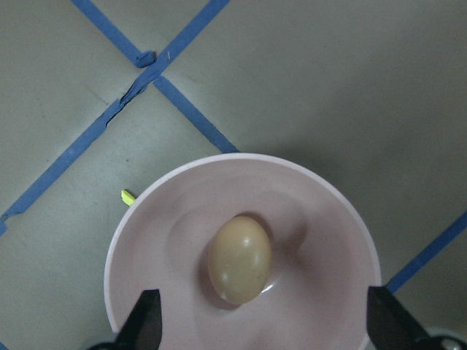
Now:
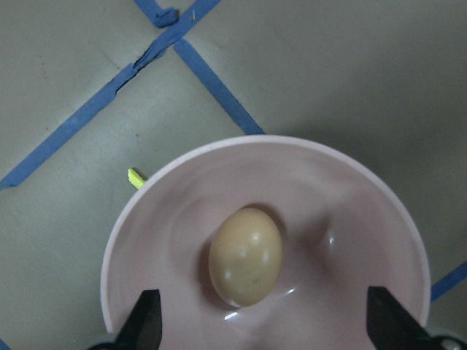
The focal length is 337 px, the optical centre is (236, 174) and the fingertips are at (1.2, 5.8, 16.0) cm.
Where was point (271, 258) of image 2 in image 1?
[262, 259]
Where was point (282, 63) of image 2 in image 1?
[248, 90]
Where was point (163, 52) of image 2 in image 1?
[144, 88]
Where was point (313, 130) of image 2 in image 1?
[281, 149]
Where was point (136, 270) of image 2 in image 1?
[136, 277]
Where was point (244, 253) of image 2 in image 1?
[238, 256]
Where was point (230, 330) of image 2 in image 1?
[227, 326]
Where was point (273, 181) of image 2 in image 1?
[256, 193]
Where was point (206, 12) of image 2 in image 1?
[179, 52]
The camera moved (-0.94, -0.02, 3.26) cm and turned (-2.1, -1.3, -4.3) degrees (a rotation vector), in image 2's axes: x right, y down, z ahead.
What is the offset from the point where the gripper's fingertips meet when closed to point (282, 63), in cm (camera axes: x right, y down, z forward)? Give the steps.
In image 1: (248, 90)
Lens distortion: small
With the camera's turn undone = (248, 90) rotated by (2.1, 1.3, 4.3) degrees = (263, 78)
Parallax in x = 263 - 282 = -19 px
Pixels from centre = 263 - 236 = 27 px
Depth = (focal length × move right - pixels from centre × move ahead) / parallax = (337 × (-0.94) - 27 × 3.26) / (-19) = (-316.78 - 88.02) / (-19) = -404.8 / (-19) = 21.3 cm
Right of the camera = (x - centre x) × depth / focal length = (282 - 236) × 21.3 / 337 = 2.9 cm
Down from the camera = (y - centre y) × depth / focal length = (63 - 174) × 21.3 / 337 = -7.0 cm
From the fingertips = (right, down, depth) - fingertips = (2.9, -7.0, 21.3) - (1.2, 5.8, 16.0) = (1.7, -12.8, 5.3) cm
Between the fingers? no
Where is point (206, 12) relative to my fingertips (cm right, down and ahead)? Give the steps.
In image 1: (179, 52)
Lens distortion: small
With the camera's turn undone = (179, 52) rotated by (2.1, 1.3, 4.3) degrees = (196, 35)
Parallax in y = 35 - 12 = 23 px
Pixels from centre = 35 - 174 = -139 px
Depth = (focal length × move down - pixels from centre × move ahead) / parallax = (337 × (-0.02) - (-139) × 3.26) / 23 = (-6.74 - (-453.14)) / 23 = 446.4 / 23 = 19.4 cm
Right of the camera = (x - centre x) × depth / focal length = (206 - 236) × 19.4 / 337 = -1.7 cm
Down from the camera = (y - centre y) × depth / focal length = (12 - 174) × 19.4 / 337 = -9.3 cm
From the fingertips = (right, down, depth) - fingertips = (-1.7, -9.3, 19.4) - (1.2, 5.8, 16.0) = (-2.9, -15.1, 3.4) cm
Between the fingers? no
